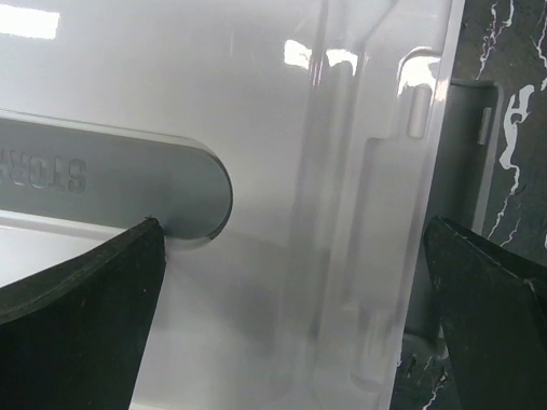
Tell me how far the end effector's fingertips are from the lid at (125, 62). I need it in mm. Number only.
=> 73
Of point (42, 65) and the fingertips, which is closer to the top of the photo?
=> point (42, 65)
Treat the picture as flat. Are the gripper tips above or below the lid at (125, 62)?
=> below
